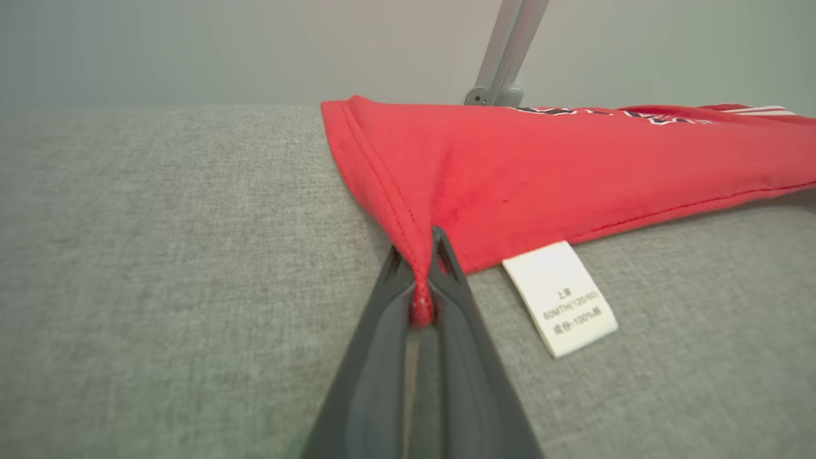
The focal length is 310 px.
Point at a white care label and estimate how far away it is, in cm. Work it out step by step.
Position in the image: (561, 298)
Edges: (537, 249), (587, 344)
Size in the image = √((587 - 537)² + (344 - 249)²) = 107 px
Physical size ≈ 3.4 cm
Depth = focal length · physical size / size in the image = 310 · 3.4 / 107 = 9.9 cm
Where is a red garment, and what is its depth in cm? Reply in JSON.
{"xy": [542, 172], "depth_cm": 13.6}
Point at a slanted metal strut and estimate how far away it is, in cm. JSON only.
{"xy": [510, 44], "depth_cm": 45.2}
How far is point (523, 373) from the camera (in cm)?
8.3
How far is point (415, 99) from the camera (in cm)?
48.0
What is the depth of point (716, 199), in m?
0.147
